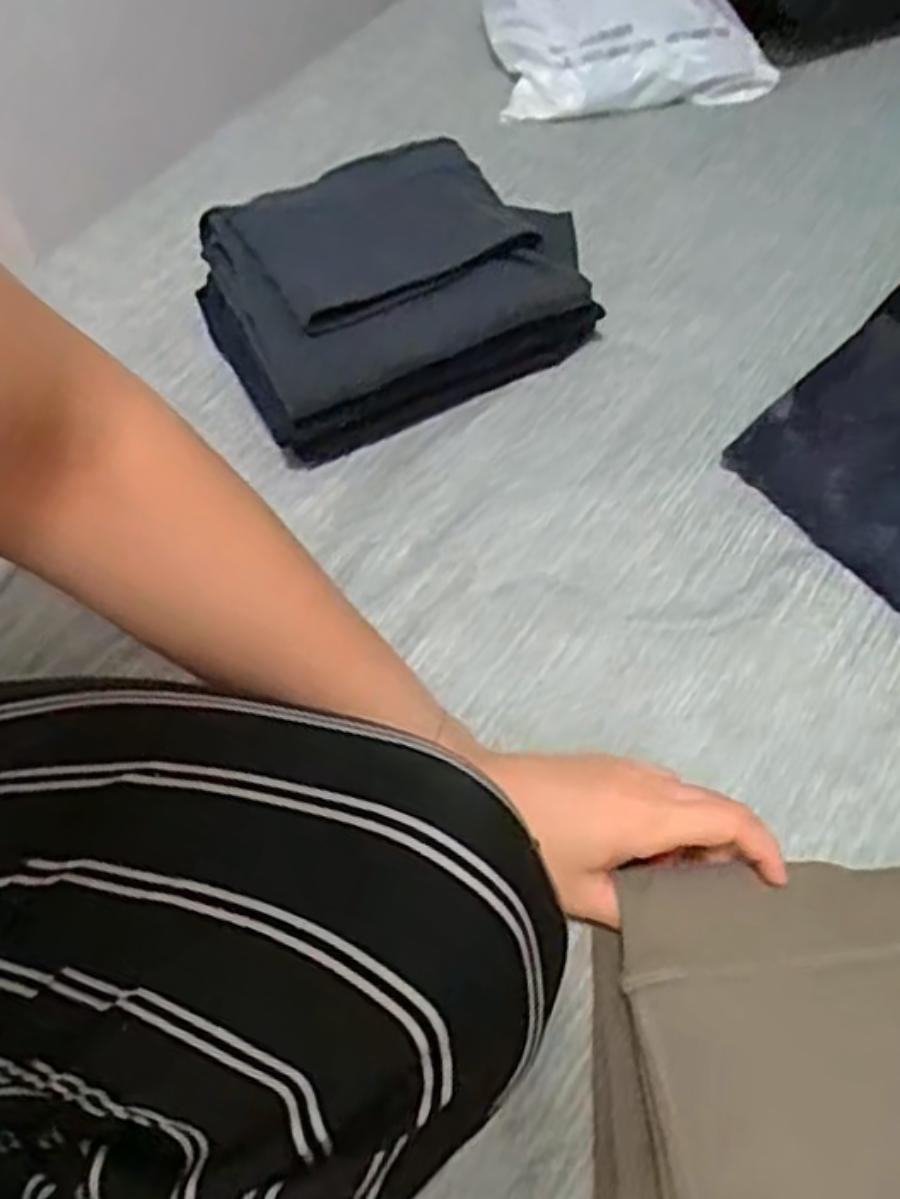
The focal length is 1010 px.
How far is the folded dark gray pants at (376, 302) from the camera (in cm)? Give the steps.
Edges: (222, 357), (572, 218)
Physical size ≈ 23.9 cm
Apparent size = sqrt((572 - 222)^2 + (357 - 218)^2) = 377 px
Depth = focal length * physical size / apparent size = 1010 * 23.9 / 377 = 64.0 cm
